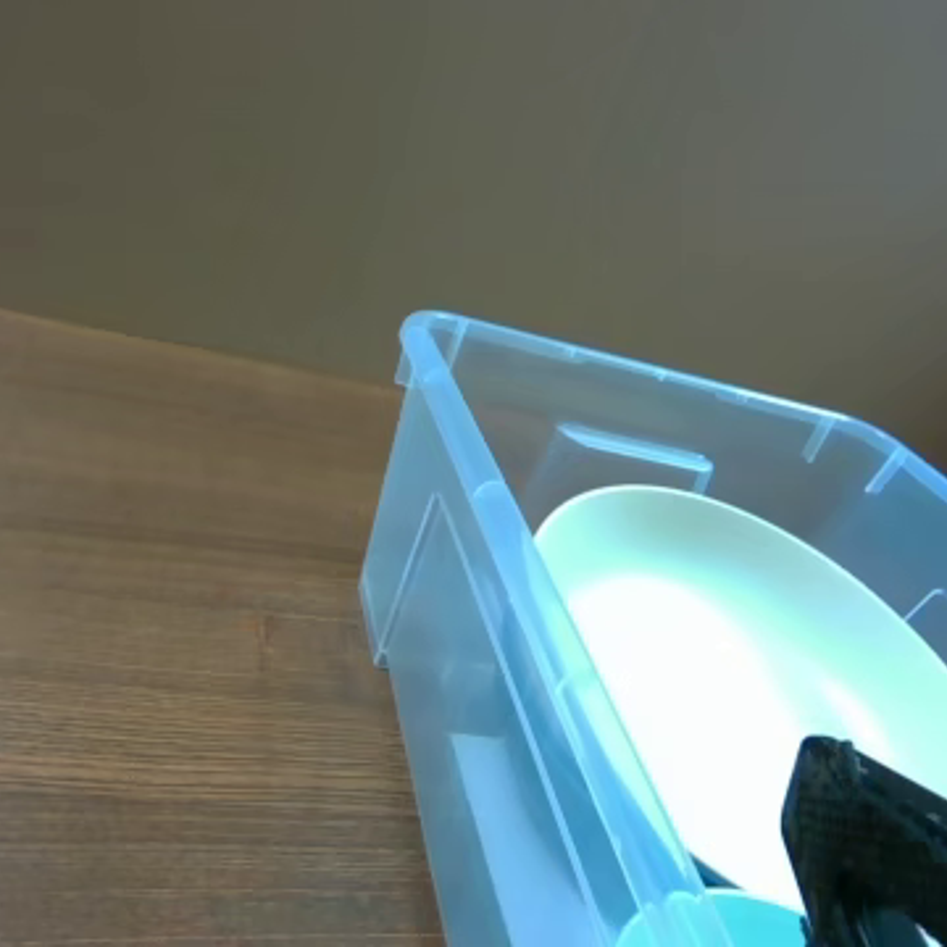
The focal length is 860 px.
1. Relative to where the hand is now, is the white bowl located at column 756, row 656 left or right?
From what I can see, right.
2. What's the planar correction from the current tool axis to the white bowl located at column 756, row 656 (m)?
Go 0.169 metres right and 0.168 metres down.
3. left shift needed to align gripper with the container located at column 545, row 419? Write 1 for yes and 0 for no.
0
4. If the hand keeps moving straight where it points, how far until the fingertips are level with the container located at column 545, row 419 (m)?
It's 0.312 metres.
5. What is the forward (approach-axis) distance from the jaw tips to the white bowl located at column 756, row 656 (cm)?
The white bowl located at column 756, row 656 is 23.6 centimetres ahead.
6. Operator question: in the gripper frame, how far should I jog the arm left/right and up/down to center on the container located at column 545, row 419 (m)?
Move 0.080 metres right and 0.086 metres down.
